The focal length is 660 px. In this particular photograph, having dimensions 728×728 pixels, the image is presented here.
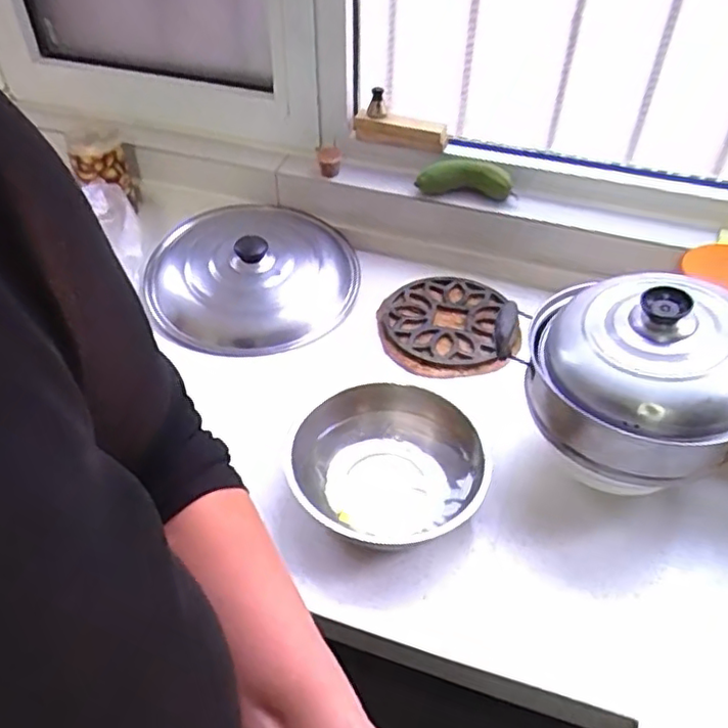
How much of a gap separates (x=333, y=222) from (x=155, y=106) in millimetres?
382

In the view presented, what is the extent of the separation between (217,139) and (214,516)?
2.919 ft

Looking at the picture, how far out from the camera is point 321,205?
1.057 m

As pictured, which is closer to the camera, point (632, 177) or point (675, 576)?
point (675, 576)

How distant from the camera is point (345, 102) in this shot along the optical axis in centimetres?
95.1

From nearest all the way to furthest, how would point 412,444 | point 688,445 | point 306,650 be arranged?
point 306,650
point 688,445
point 412,444

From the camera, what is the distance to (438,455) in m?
0.737

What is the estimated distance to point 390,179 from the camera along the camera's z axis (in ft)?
3.323

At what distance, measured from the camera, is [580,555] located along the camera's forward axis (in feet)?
2.206

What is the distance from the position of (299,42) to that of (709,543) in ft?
2.646

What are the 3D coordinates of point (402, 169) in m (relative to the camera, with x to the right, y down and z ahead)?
(0.059, -0.299, 1.012)

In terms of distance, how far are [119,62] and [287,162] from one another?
1.090 feet

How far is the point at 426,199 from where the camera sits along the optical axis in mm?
1001

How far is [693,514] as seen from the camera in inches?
27.62

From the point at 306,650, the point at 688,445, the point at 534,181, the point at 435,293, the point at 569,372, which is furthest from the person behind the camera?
the point at 534,181

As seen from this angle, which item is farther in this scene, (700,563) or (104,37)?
(104,37)

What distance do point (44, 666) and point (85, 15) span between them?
3.538 feet

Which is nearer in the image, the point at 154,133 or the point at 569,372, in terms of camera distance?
the point at 569,372

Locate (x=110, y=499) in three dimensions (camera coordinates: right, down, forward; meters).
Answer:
(-0.092, 0.049, 0.240)

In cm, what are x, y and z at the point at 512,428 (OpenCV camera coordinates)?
(18.7, 8.1, 82.8)

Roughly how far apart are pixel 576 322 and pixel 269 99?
0.602 metres

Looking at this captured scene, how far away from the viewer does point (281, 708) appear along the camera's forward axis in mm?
341

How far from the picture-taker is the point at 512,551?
2.223ft
